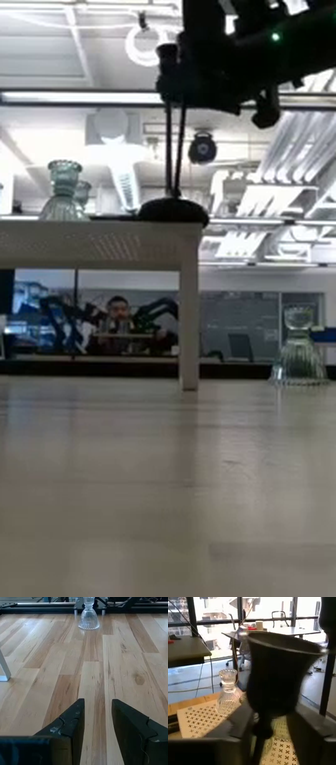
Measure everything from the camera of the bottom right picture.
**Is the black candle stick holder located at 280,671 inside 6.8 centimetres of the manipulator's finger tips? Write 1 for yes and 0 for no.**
1

